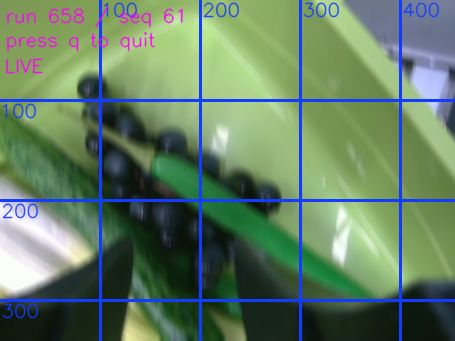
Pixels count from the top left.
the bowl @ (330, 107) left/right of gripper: Right.
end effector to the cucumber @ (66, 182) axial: 4.3 cm.
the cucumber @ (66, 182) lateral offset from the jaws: Left 6.4 cm.
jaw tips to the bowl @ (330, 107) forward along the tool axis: 6.3 cm.
